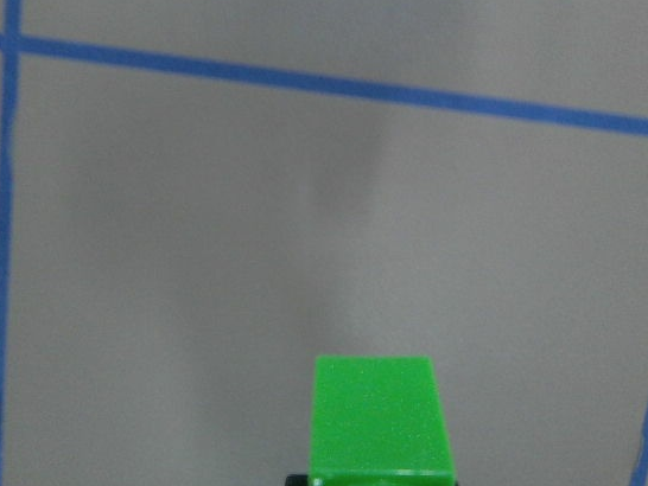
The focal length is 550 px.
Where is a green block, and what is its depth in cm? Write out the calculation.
Location: (379, 430)
Opposite edges: (312, 426), (444, 426)
Size in pixels = 444 − 312 = 132 px
Actual size ≈ 3.2 cm
Depth = focal length × actual size / size in pixels = 550 × 3.2 / 132 = 13.3 cm
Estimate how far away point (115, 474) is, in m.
0.346
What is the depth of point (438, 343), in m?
0.331
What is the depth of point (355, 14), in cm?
30.5
